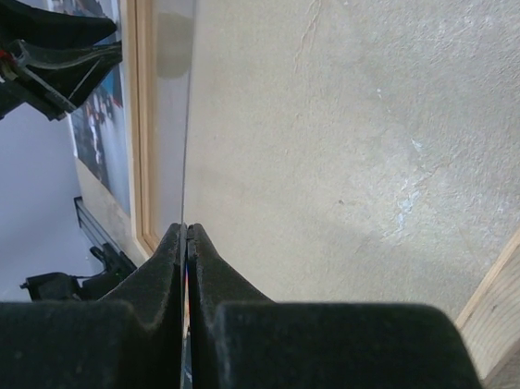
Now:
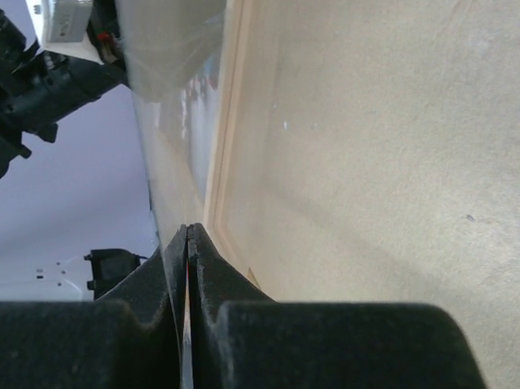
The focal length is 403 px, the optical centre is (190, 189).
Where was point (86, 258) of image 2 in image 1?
[22, 286]
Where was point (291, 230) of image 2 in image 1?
[212, 230]
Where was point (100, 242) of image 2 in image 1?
[32, 268]
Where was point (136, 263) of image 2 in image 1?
[73, 284]
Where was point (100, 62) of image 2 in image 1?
moved
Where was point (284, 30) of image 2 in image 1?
[177, 53]
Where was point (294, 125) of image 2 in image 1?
[199, 137]
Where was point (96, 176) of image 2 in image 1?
[18, 204]
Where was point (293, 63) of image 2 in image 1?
[190, 82]
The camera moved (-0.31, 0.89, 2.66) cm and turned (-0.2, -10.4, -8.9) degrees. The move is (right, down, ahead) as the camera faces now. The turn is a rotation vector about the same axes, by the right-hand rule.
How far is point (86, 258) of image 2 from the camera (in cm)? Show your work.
Same point in image 1: (22, 286)
Lens distortion: small
Corrected for the turn = (22, 286) rotated by (0.2, 10.4, 8.9) degrees = (91, 259)
Parallax in x = 91 - 86 = 5 px, too small to triangulate
Depth ≈ 55.0 cm
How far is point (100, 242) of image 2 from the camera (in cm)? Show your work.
Same point in image 1: (32, 268)
Lens distortion: small
Corrected for the turn = (32, 268) rotated by (0.2, 10.4, 8.9) degrees = (102, 244)
Parallax in x = 102 - 100 = 2 px, too small to triangulate
Depth ≈ 87.8 cm
